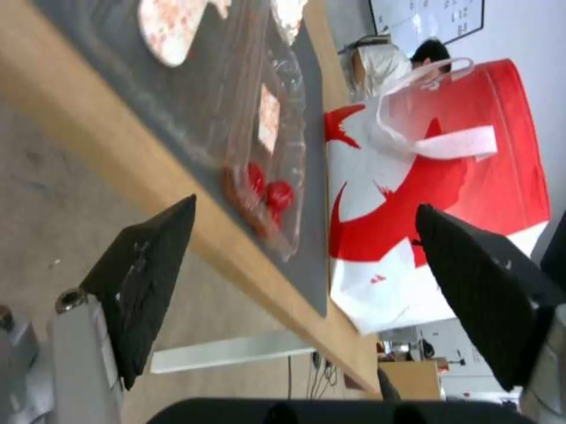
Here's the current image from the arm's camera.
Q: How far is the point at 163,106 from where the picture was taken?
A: 7.1 in.
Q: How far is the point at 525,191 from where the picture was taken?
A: 13.2 in.
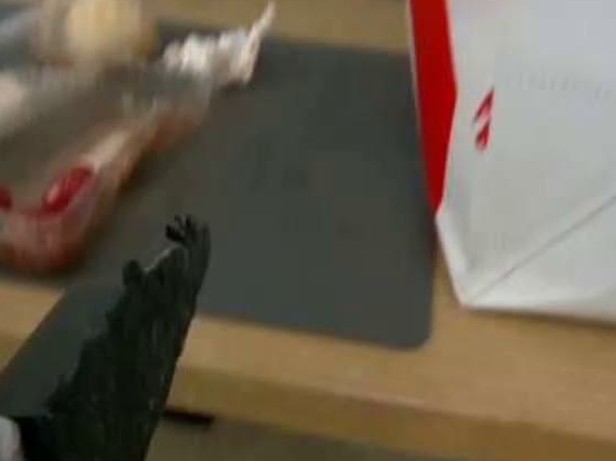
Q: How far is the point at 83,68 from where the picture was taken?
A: 18.1 in.
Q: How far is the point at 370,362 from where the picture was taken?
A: 10.5 in.
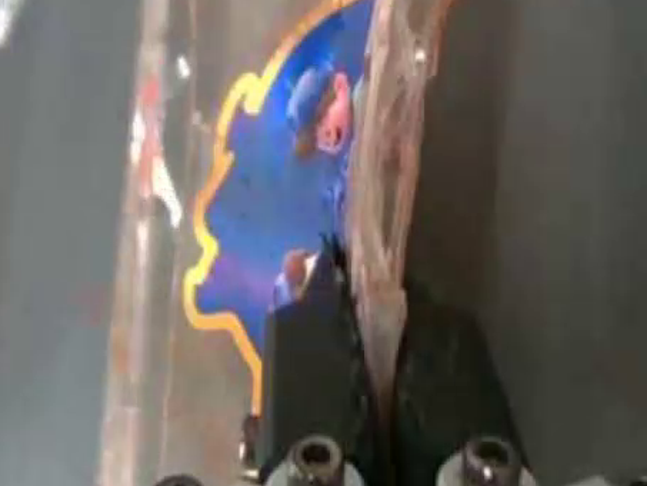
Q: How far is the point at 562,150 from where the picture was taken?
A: 5.4 in.
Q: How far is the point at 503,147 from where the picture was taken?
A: 5.7 in.
